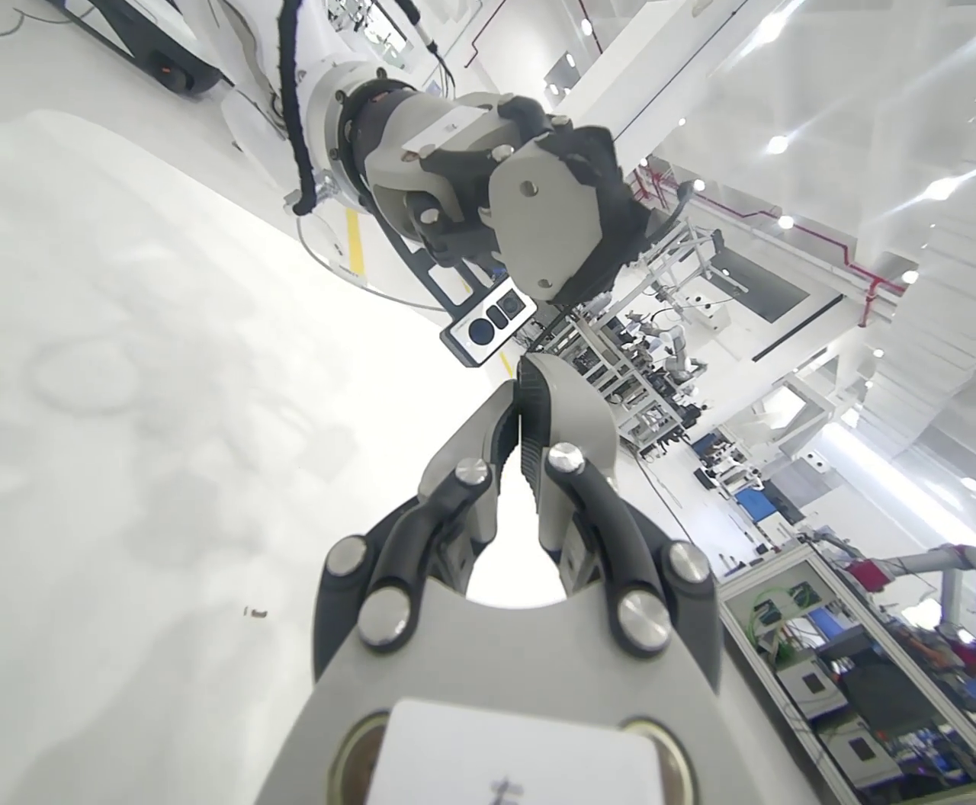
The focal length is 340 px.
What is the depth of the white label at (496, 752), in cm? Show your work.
Actual size ≈ 3.4 cm
Endpoints: (380, 752), (656, 752)
Apparent size = 656 - 380 = 276 px
Distance from the camera = focal length * actual size / apparent size = 340 * 3.4 / 276 = 4.2 cm
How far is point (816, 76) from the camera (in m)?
4.212
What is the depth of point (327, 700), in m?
0.048
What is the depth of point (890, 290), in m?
5.116
